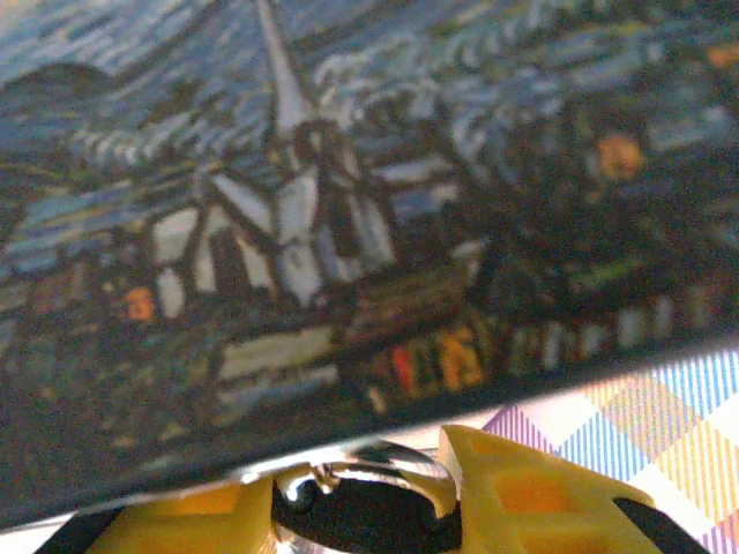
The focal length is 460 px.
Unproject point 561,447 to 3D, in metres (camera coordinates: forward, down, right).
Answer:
(0.674, 0.253, 0.298)

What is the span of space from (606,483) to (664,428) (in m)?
0.668

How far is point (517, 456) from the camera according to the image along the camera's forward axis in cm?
7.4

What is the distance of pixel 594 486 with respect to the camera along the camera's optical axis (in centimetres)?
6.5

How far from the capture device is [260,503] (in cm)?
6.2

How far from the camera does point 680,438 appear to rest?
585mm

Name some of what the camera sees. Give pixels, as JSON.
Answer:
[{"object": "padlock", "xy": [387, 465]}]

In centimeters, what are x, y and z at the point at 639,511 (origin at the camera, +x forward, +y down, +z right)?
(5.9, 3.1, 3.6)

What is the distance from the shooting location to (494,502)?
0.062 metres

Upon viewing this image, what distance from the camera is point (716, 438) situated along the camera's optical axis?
0.562 m

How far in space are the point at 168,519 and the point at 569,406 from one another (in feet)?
2.380

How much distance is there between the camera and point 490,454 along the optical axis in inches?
2.99

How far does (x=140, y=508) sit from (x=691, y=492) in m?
0.713

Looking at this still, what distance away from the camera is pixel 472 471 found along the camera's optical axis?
70 millimetres
